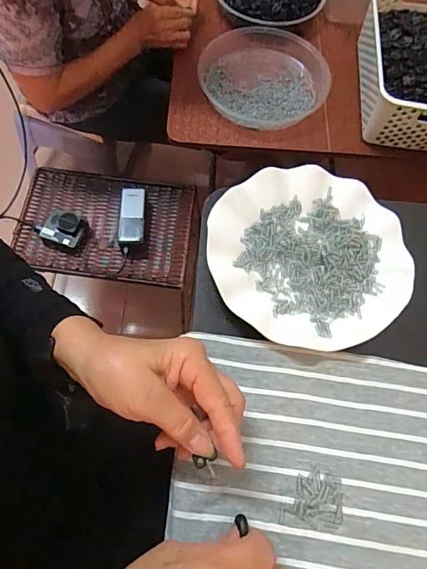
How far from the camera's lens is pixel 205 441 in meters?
0.296

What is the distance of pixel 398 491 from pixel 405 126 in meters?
0.571

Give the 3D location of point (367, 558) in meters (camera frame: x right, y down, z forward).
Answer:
(0.113, 0.201, 0.326)

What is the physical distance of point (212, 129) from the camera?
2.454 feet

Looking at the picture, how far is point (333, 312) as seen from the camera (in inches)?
15.23

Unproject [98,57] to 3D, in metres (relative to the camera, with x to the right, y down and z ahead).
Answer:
(-0.217, -0.428, 0.770)

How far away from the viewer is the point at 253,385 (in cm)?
36.6

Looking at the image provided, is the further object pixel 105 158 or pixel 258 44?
pixel 105 158

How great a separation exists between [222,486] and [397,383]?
173mm

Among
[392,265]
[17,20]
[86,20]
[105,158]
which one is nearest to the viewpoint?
[392,265]

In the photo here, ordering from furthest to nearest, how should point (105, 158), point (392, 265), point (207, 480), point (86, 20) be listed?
1. point (105, 158)
2. point (86, 20)
3. point (392, 265)
4. point (207, 480)

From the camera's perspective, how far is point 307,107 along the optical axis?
758 millimetres

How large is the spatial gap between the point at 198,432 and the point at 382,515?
0.163m

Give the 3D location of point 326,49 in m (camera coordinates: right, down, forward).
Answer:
(0.235, -0.488, 0.870)

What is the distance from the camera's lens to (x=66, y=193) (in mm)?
945

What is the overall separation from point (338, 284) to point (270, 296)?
0.212ft

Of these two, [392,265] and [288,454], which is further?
[392,265]

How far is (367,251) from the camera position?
1.340 feet

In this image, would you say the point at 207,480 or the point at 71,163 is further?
the point at 71,163

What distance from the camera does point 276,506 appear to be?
333mm

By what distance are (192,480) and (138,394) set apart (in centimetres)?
10.5

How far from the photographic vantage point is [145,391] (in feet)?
0.902

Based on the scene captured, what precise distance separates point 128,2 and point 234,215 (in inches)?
27.92
